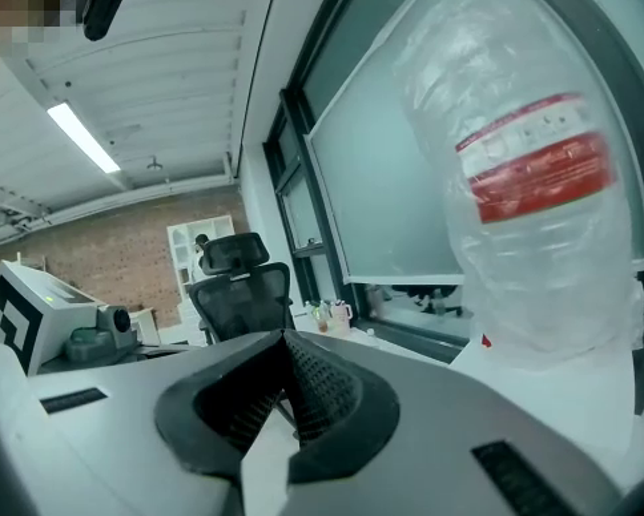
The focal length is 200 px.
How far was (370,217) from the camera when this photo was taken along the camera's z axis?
122.2cm

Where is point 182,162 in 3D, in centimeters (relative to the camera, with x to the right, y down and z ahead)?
(-212.4, -145.9, 239.6)

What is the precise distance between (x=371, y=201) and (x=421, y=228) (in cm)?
35.2

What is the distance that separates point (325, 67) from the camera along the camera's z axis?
1098 mm

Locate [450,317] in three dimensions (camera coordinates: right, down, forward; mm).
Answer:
(687, 322, 1000)

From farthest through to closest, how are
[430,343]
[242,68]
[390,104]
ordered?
[242,68] → [430,343] → [390,104]

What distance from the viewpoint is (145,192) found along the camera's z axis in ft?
7.511

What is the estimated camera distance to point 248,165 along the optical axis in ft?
7.454

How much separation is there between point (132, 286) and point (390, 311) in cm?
358.3

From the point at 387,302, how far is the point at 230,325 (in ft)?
3.489

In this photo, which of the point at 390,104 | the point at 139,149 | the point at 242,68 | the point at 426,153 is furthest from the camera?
the point at 139,149

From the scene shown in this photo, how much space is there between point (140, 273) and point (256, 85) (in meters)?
3.161

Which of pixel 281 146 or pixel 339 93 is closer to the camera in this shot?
pixel 339 93

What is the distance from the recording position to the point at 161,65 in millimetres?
855

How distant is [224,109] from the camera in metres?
1.727

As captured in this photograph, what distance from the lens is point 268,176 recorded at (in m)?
2.331

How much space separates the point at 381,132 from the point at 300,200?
1225 mm

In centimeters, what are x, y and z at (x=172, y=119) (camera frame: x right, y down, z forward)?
(-162.6, -154.2, 150.5)

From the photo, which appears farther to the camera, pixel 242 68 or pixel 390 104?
pixel 242 68

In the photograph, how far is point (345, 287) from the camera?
161.9 centimetres

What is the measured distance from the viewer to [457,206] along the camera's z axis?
0.811ft

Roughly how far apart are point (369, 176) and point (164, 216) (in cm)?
321.1

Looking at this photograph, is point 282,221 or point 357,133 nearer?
point 357,133
